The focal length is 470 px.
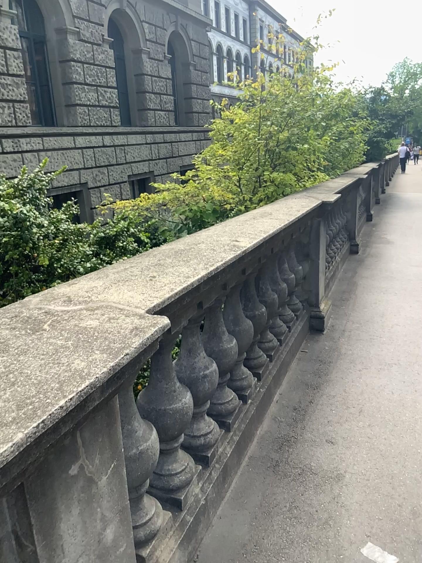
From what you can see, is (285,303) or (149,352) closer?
(149,352)

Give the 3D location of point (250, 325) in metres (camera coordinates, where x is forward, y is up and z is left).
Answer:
(2.46, -0.26, -0.21)

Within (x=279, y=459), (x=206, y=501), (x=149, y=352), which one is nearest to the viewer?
(x=149, y=352)

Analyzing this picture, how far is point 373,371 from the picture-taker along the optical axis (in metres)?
3.06

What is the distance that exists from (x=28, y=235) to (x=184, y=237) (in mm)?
799

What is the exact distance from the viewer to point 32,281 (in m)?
2.23

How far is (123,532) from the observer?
1.12 metres

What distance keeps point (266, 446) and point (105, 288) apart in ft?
4.94

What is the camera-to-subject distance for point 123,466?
1.10 meters

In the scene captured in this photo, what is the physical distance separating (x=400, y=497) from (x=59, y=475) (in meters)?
1.63

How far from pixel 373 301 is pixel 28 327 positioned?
4.11 meters

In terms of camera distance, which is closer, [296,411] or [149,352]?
[149,352]

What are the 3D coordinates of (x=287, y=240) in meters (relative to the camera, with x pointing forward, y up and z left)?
(3.13, 0.24, -0.52)

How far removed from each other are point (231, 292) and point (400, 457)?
3.64 feet

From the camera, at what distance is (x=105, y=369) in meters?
0.79

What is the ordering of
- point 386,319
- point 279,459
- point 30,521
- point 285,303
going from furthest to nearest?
point 386,319 > point 285,303 > point 279,459 > point 30,521

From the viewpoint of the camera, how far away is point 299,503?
1.93 m

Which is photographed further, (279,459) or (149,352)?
(279,459)

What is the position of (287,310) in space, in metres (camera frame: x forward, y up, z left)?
(3.26, -0.24, -0.54)

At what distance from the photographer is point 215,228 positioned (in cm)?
210

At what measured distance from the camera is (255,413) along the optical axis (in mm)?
2359

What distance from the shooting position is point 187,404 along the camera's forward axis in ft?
5.28

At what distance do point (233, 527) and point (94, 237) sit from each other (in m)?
1.78
